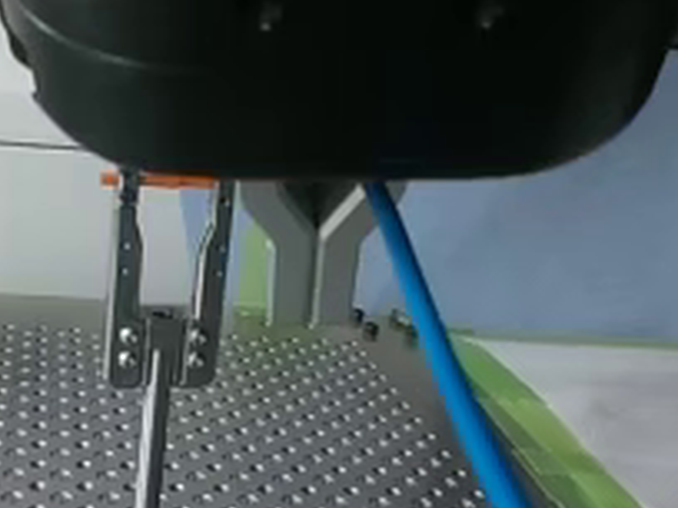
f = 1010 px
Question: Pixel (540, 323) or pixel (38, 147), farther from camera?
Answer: Pixel (38, 147).

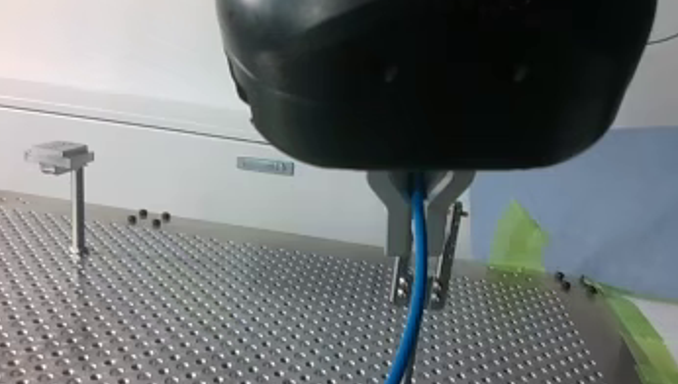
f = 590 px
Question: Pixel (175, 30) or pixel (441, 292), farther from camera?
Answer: Pixel (175, 30).

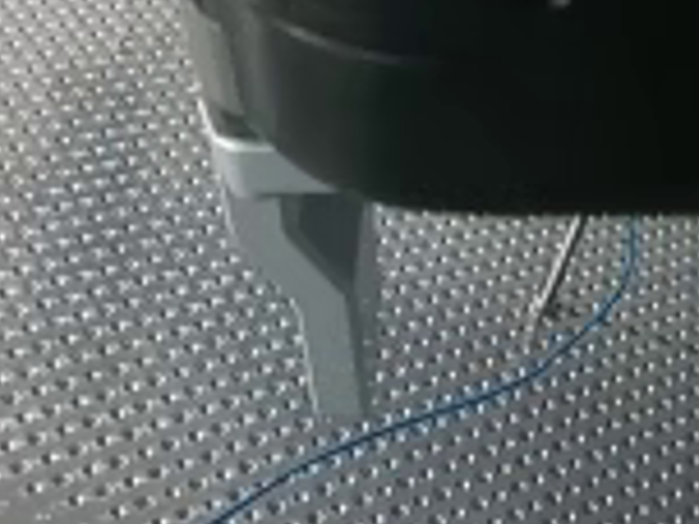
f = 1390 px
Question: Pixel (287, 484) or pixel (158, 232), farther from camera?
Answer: Pixel (158, 232).

